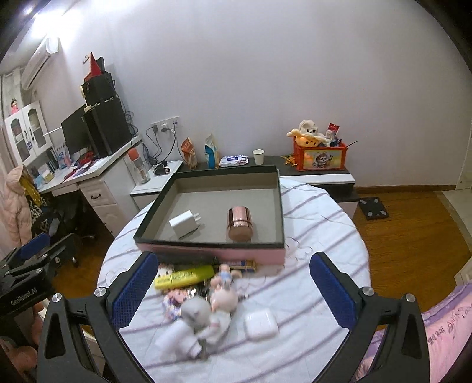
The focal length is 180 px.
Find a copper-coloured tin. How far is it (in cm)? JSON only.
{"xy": [239, 224], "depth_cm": 31.5}
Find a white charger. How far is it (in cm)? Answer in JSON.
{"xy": [185, 225], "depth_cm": 36.2}
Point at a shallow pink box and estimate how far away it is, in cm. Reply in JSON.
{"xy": [212, 253], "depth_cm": 28.9}
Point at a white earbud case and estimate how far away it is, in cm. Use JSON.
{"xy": [261, 323], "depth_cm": 20.3}
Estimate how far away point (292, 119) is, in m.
1.08
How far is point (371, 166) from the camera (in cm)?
118.5
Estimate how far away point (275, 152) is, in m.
1.26
